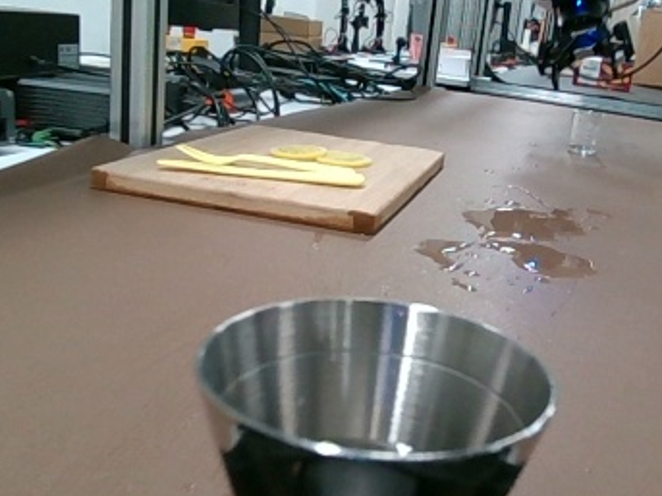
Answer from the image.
Query: How far into the scene is point column 487, row 464, counting from the camera? Measure in inches.
Result: Point column 487, row 464 is at a depth of 4.0 in.
Query: From where this photo was taken, how far away is point column 570, row 440? Measure in inches.
Result: Along the camera's viewing axis, point column 570, row 440 is 12.0 in out.
Query: Say how far point column 485, row 163 is from point column 147, row 240. Measure in inches.
Result: The 3D distance between point column 485, row 163 and point column 147, row 240 comes to 20.9 in.
